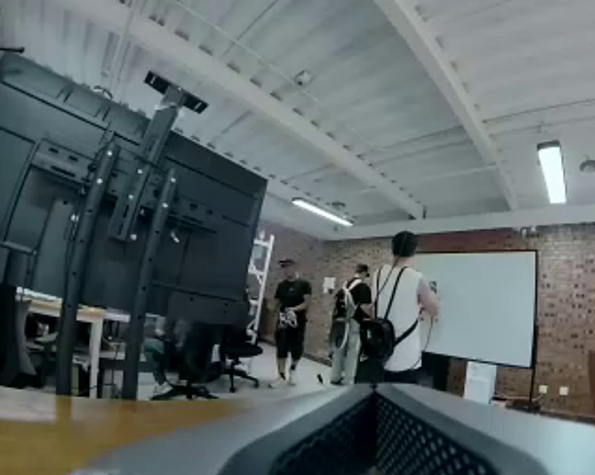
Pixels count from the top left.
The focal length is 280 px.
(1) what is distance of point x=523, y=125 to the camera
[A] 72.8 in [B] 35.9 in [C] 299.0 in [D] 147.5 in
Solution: A
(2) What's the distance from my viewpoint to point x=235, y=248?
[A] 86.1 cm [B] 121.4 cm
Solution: B
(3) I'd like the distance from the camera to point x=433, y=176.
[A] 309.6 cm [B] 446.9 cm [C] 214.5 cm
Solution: A
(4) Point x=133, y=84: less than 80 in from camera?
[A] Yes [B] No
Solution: B
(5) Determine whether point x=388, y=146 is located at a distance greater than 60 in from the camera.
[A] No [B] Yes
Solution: B
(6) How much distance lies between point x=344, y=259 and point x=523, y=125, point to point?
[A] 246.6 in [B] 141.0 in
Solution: B
